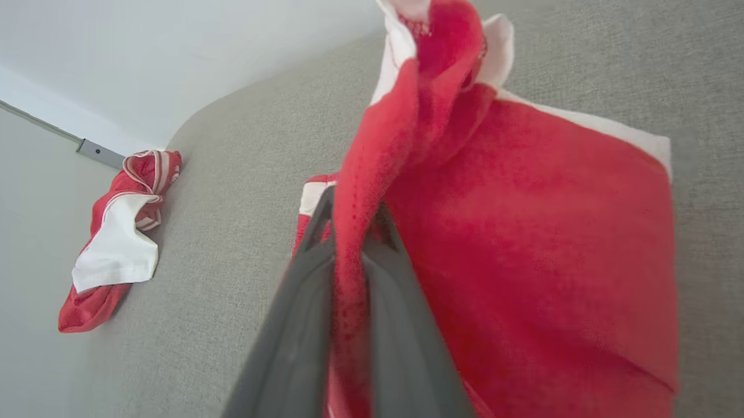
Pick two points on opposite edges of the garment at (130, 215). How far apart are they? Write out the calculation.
True size ≈ 23.0 cm
Endpoints: (95, 326), (152, 150)
Size in pixels = √((152 − 95)² + (326 − 150)²) = 185 px
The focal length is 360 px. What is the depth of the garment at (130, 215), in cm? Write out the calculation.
Distance from the camera = focal length × true size ÷ size in pixels = 360 × 23.0 ÷ 185 = 44.8 cm
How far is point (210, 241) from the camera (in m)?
0.385
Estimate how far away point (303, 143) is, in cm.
35.7
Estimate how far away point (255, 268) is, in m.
0.308
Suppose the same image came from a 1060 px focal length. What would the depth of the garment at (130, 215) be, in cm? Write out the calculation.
Distance from the camera = focal length × true size ÷ size in pixels = 1060 × 23.0 ÷ 185 = 131.8 cm
